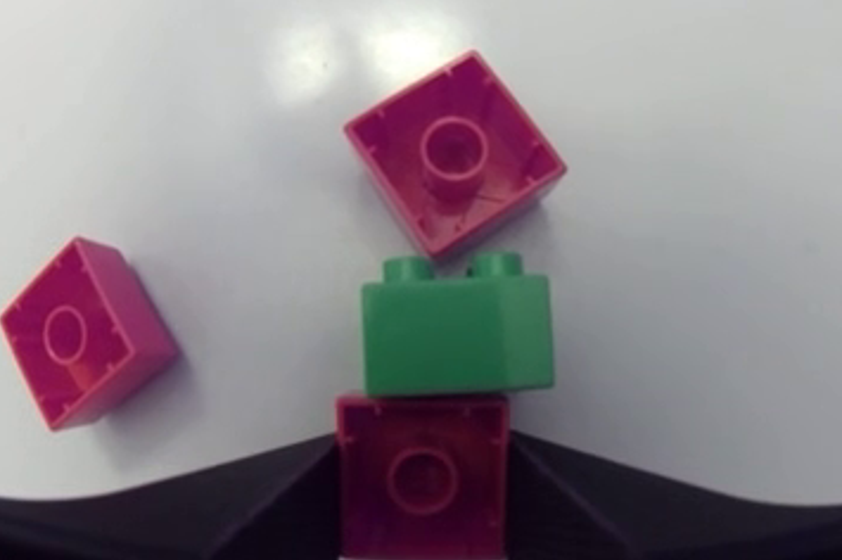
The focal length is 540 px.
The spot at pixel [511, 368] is 0.031m above the table.
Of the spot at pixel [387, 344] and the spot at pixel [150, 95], the spot at pixel [387, 344] is higher.
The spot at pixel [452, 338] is 0.031m above the table.
